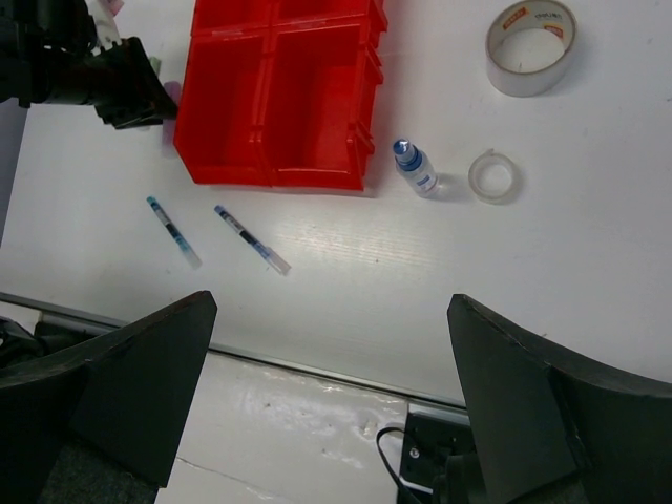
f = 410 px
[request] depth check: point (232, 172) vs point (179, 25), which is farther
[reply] point (179, 25)
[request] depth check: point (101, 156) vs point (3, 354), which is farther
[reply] point (101, 156)
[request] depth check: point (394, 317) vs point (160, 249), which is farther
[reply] point (160, 249)
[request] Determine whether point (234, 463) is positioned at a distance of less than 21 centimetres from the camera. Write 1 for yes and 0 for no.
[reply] 0
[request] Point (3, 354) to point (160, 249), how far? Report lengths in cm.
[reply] 21.9
